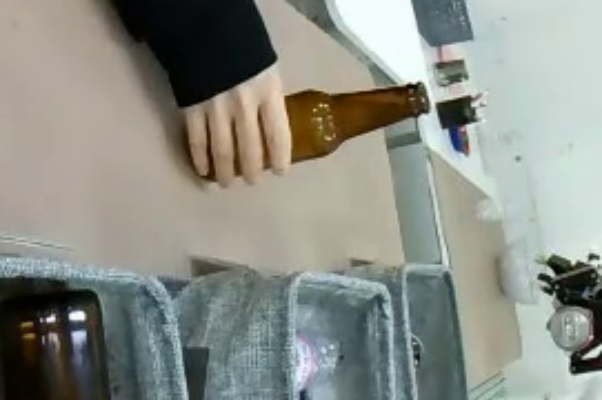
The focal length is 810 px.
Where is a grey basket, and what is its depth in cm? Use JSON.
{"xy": [238, 316], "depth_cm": 51.1}
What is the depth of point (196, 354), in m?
0.514
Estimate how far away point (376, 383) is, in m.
0.747
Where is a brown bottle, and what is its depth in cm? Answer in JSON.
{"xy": [327, 121], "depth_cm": 60.4}
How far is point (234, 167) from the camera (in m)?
0.636
